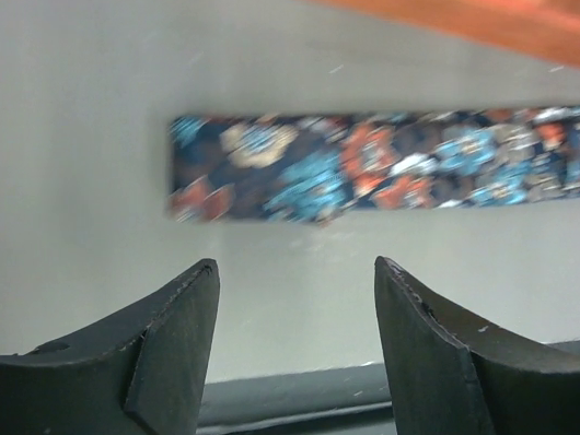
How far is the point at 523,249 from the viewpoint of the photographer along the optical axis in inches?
11.51

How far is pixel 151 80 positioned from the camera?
20.4 cm

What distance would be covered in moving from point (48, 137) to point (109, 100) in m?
0.032

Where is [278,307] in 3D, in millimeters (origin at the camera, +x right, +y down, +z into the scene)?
(-6, 51, 241)

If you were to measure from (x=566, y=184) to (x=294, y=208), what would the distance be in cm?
20.1

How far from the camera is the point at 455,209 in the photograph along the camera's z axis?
269mm

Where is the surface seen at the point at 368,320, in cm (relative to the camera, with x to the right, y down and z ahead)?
(4.8, 6.3, 26.1)

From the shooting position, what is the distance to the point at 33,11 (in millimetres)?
185

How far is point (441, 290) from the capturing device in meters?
0.275

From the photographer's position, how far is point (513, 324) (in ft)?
0.983

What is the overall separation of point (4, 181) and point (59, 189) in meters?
0.022

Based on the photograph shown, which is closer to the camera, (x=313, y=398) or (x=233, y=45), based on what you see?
(x=233, y=45)

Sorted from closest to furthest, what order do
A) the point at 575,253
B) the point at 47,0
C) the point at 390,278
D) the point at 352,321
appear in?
1. the point at 390,278
2. the point at 47,0
3. the point at 352,321
4. the point at 575,253

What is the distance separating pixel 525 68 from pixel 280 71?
6.54 inches

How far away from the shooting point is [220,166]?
0.593ft

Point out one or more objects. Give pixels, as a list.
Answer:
- floral tie (396,164)

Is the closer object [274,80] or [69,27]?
[69,27]

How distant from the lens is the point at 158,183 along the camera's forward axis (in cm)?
21.1
